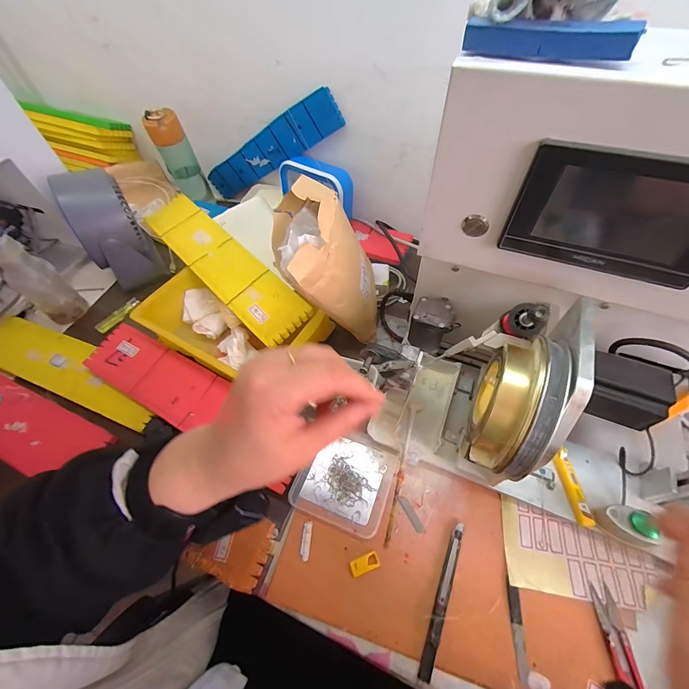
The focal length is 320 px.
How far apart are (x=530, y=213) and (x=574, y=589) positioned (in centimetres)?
36.2

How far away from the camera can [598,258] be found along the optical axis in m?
0.252

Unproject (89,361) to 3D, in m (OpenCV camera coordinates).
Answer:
(-0.373, 0.025, 0.468)

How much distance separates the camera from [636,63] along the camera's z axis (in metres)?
0.183

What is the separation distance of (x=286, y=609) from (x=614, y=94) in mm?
477

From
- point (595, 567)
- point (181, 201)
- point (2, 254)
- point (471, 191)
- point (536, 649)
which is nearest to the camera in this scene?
point (471, 191)

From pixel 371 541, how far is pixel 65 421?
0.450m

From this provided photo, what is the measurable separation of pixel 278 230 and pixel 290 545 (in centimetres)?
34.6

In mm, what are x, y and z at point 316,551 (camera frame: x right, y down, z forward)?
(-30, 222, 343)

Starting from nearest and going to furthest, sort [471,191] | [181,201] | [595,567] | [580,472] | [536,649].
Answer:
[471,191] < [536,649] < [595,567] < [580,472] < [181,201]

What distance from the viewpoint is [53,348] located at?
506mm

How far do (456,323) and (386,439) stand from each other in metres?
0.179

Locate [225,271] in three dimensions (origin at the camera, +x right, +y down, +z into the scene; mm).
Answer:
(-181, -110, 486)

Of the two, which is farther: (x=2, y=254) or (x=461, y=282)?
(x=2, y=254)

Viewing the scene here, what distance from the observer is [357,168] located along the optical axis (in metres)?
0.561

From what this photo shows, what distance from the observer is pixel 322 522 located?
1.175 ft

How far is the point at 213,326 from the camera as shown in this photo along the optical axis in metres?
0.500

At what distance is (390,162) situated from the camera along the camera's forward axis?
1.837 ft

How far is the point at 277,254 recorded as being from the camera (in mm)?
348

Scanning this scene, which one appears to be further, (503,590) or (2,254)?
(2,254)

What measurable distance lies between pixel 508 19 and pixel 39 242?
793mm

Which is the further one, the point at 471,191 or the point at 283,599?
the point at 283,599

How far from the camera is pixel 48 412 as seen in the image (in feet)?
1.465
